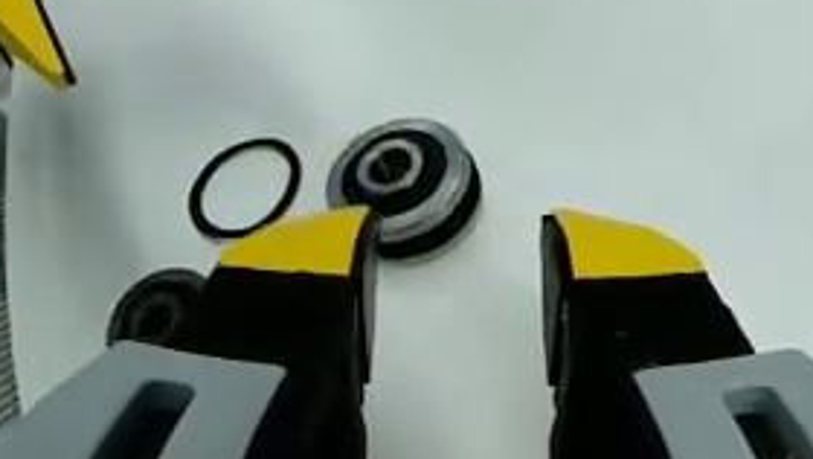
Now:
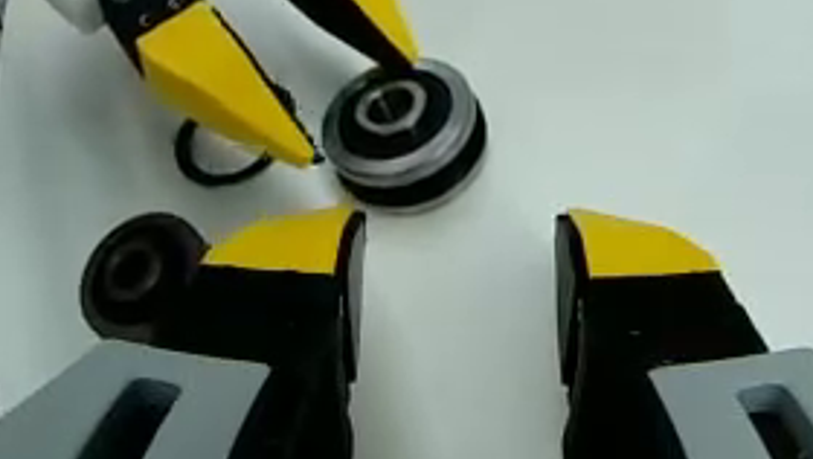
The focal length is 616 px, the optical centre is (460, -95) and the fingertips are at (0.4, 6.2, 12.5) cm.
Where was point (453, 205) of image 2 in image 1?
[452, 253]
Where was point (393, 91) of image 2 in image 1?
[391, 151]
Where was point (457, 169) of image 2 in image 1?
[454, 222]
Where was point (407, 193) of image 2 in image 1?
[409, 246]
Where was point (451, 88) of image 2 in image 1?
[446, 147]
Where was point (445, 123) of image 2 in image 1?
[442, 179]
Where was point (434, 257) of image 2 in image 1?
[436, 300]
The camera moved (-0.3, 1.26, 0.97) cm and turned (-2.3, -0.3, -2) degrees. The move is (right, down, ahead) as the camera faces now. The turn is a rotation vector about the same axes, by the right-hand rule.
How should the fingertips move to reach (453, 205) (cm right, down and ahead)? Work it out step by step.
Match in image 1: (452, 253)
Lens distortion: too large to triangulate
Estimated depth ≈ 14.6 cm
Right of the camera ≈ -0.2 cm
Down from the camera ≈ 7.7 cm
From the fingertips = (right, down, depth) - fingertips = (-0.2, 7.7, 14.6) - (0.4, 6.2, 12.5) = (-0.6, 1.5, 2.1) cm
Between the fingers? no
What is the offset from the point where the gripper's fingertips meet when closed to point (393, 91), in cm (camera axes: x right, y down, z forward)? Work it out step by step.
Match in image 1: (391, 151)
Lens distortion: too large to triangulate
Estimated depth ≈ 15.9 cm
Right of the camera ≈ -1.8 cm
Down from the camera ≈ 5.0 cm
From the fingertips = (right, down, depth) - fingertips = (-1.8, 5.0, 15.9) - (0.4, 6.2, 12.5) = (-2.2, -1.2, 3.4) cm
Between the fingers? no
